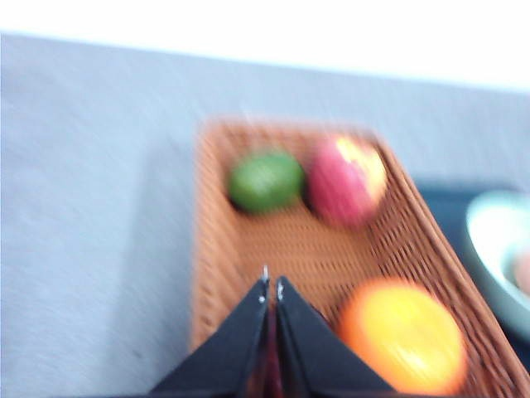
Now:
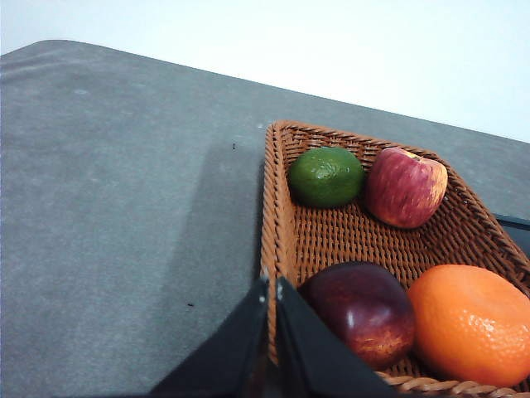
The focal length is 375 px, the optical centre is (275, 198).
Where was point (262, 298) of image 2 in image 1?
on the gripper
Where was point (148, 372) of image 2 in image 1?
out of view
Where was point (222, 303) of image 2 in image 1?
[169, 344]
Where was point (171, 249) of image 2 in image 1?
[115, 292]
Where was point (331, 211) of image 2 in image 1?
[275, 218]
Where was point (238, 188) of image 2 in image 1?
[183, 202]
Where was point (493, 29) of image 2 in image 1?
out of view
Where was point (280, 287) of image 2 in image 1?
on the gripper
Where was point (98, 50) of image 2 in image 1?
[21, 43]
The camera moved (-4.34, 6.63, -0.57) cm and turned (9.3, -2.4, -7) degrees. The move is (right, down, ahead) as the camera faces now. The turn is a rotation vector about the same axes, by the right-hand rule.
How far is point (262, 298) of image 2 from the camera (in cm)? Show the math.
In image 1: it moves with the camera, so can't triangulate
Depth ≈ 10.9 cm
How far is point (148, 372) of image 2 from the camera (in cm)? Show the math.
In image 1: out of view, so can't triangulate
Depth ≈ 21.1 cm
